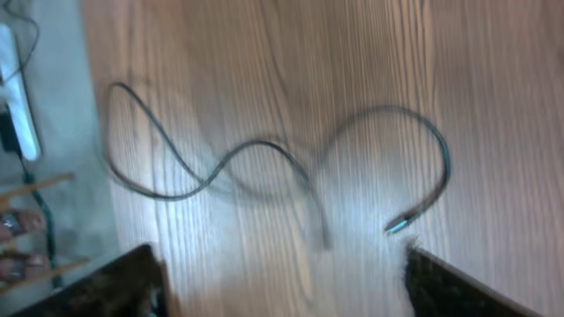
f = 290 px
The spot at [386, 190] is 0.0 cm above the table.
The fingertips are 26.0 cm off the table.
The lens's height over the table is 35.1 cm.
